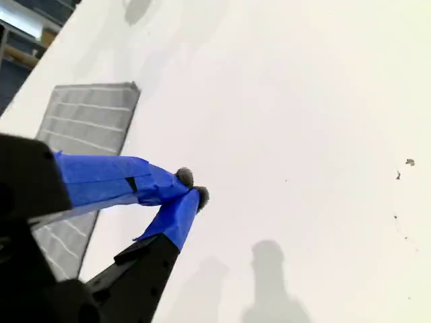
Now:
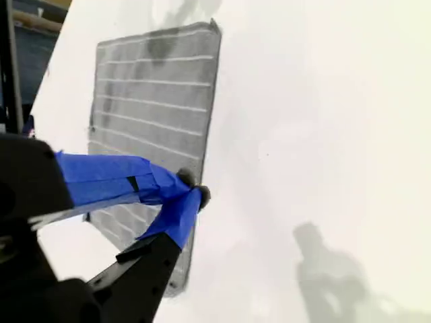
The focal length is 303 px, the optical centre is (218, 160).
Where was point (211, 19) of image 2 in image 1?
[133, 82]
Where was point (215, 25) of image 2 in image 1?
[135, 86]
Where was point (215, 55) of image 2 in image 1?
[131, 109]
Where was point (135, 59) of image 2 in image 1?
[77, 103]
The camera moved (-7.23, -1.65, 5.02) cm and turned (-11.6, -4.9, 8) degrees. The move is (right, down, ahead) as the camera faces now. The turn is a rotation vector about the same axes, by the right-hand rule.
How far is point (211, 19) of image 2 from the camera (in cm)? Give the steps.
In image 1: (133, 82)
Lens distortion: small
Without the rotation = (133, 82) rotated by (11.6, 4.9, -8) degrees = (140, 27)
Shift in x = 140 − 211 = -71 px
Pixels from centre = 140 − 218 = -78 px
Depth = (focal length × move right − pixels from centre × move ahead) / shift = (303 × (-7.23) − (-78) × 5.02) / (-71) = (-2190.69 − (-391.56)) / (-71) = -1799.13 / (-71) = 25.3 cm
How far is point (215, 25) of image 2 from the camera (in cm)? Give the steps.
In image 1: (135, 86)
Lens distortion: small
Without the rotation = (135, 86) rotated by (11.6, 4.9, -8) degrees = (143, 31)
Shift in x = 143 − 215 = -72 px
Pixels from centre = 143 − 218 = -75 px
Depth = (focal length × move right − pixels from centre × move ahead) / shift = (303 × (-7.23) − (-75) × 5.02) / (-72) = (-2190.69 − (-376.5)) / (-72) = -1814.19 / (-72) = 25.2 cm
